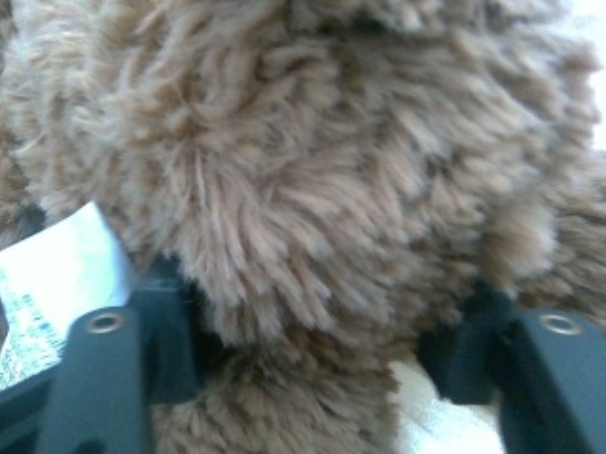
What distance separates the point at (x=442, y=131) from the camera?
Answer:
Approximately 68 mm
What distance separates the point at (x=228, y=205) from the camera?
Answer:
Approximately 70 mm
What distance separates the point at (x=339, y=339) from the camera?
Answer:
Approximately 76 mm
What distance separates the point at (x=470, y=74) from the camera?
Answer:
Approximately 67 mm
